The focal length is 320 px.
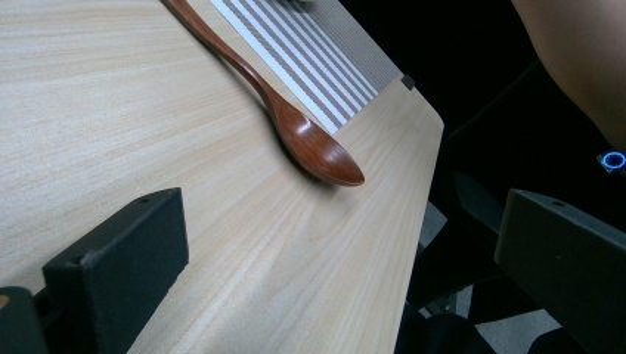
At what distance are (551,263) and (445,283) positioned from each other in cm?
41.9

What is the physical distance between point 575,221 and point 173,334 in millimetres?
113

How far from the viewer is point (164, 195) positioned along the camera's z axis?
3.19 inches

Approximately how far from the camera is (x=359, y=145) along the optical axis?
257 millimetres

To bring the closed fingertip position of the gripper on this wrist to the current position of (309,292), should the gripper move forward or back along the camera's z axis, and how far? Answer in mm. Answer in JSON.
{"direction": "forward", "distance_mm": 31}

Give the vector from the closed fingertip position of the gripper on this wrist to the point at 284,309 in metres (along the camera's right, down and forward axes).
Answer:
(-0.021, 0.047, 0.018)

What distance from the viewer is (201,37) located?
7.53 inches

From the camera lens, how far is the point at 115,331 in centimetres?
6.1

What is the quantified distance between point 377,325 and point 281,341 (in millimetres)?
59

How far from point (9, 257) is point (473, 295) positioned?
1.46 m

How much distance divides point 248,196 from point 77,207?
0.07 meters

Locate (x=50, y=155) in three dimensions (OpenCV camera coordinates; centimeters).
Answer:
(-8.8, -0.7, 10.6)

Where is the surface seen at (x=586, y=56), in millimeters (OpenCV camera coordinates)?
(231, -102, 268)

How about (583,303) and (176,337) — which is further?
(176,337)

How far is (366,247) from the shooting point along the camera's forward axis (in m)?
0.19

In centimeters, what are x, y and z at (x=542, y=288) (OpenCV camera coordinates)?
(5.5, 2.7, 7.6)

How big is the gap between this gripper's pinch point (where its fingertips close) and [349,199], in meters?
0.09

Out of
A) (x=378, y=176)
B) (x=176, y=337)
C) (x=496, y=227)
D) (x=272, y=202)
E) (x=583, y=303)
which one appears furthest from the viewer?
(x=496, y=227)

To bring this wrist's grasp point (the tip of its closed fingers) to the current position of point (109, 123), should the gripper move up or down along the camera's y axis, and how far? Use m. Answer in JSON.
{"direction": "up", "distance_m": 0.029}

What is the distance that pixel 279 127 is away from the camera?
183mm

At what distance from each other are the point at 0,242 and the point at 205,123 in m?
0.09

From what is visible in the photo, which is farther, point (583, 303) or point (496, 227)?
point (496, 227)

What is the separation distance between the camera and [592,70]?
0.27m

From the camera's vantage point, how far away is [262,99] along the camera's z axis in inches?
7.63

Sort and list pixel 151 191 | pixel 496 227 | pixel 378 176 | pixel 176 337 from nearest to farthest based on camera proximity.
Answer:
1. pixel 176 337
2. pixel 151 191
3. pixel 378 176
4. pixel 496 227

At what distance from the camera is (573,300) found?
69 mm
